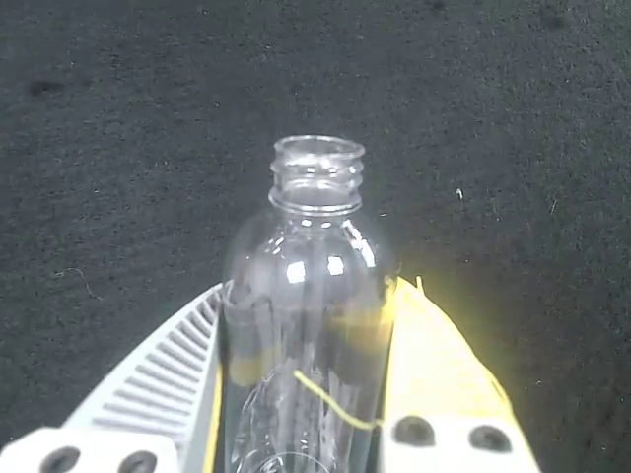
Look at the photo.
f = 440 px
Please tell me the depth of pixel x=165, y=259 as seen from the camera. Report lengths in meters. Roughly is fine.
The camera is 0.22 meters from pixel x=165, y=259.

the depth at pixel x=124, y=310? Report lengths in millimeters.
The depth is 220 millimeters.

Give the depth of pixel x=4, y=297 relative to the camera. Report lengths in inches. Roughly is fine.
The camera is 8 inches from pixel x=4, y=297.

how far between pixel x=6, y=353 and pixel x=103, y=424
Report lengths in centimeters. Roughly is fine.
The distance is about 17 centimeters.

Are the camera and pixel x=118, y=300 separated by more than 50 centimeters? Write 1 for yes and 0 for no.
0

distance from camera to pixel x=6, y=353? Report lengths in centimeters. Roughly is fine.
Roughly 21 centimeters from the viewpoint.

